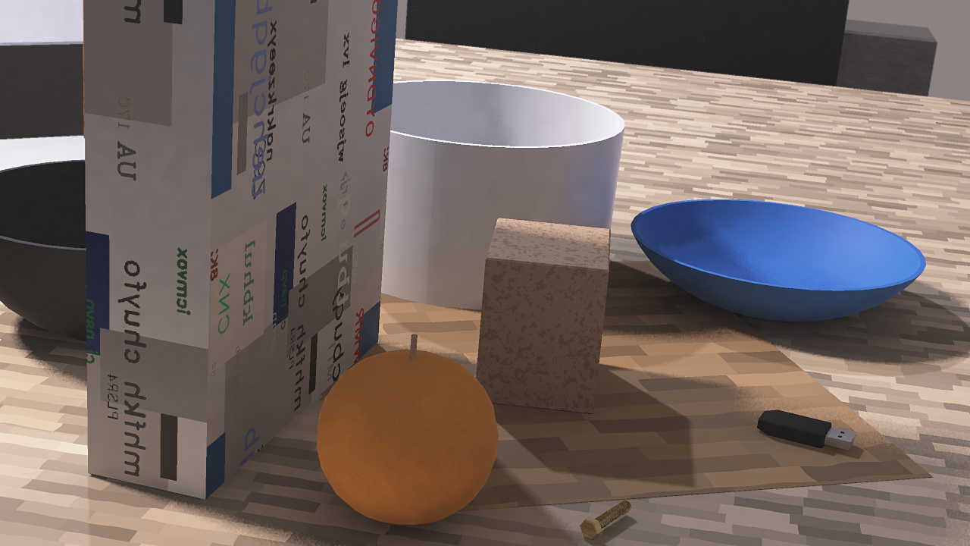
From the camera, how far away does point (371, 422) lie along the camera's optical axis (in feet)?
1.880

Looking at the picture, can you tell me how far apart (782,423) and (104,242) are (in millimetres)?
324

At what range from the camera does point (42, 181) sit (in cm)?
82.7

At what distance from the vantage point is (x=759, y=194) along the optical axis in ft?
3.707

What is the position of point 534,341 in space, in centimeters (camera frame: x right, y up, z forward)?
(2.3, -3.2, 71.3)

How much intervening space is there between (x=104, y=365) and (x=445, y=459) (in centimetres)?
14.6

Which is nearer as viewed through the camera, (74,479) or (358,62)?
(74,479)

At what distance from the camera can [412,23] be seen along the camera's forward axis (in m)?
2.039

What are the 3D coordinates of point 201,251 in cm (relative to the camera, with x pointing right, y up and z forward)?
(-10.8, 0.8, 57.8)

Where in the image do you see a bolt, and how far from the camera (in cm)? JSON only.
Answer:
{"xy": [603, 520], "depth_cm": 61.1}

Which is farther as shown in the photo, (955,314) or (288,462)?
(955,314)

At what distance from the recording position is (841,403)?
760mm

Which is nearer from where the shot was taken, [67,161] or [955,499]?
[955,499]

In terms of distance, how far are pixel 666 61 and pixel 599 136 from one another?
109.2 centimetres

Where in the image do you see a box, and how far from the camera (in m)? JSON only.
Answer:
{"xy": [543, 315], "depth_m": 0.708}

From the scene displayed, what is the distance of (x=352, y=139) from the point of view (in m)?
0.703

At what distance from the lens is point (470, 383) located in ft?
1.948

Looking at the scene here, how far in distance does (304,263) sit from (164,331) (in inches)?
3.70

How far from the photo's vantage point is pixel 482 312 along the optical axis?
71.1cm
